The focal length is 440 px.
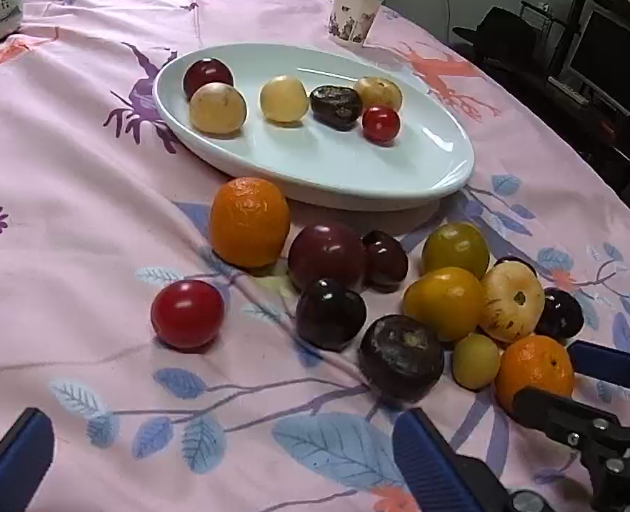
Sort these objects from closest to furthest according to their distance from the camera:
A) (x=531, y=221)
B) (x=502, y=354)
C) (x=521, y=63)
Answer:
1. (x=502, y=354)
2. (x=531, y=221)
3. (x=521, y=63)

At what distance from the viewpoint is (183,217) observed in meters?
0.23

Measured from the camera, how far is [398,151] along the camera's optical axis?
35.3cm

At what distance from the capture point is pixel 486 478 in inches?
3.23

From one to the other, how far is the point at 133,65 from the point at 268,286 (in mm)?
313

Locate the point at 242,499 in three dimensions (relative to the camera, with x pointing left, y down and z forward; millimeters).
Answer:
(23, 88, 141)

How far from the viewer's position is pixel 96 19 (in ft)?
1.61

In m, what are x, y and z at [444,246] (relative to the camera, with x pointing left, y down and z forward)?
(-0.073, -0.006, 0.238)

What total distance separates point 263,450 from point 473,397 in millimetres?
107

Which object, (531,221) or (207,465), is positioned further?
(531,221)

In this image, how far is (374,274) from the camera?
0.23 meters

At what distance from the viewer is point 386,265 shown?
0.762 feet

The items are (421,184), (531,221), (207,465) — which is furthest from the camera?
(531,221)

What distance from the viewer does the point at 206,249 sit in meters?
0.23

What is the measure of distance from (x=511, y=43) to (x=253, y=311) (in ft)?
4.48

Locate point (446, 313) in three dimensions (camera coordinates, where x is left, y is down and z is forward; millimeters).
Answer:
(-65, 26, 207)

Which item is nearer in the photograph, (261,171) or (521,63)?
(261,171)

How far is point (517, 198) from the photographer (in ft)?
1.18

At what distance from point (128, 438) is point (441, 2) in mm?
1558

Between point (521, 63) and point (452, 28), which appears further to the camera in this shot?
point (452, 28)

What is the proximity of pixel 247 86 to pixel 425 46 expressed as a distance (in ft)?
1.26

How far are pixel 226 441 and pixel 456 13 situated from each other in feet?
5.17

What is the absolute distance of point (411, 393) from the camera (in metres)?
0.18
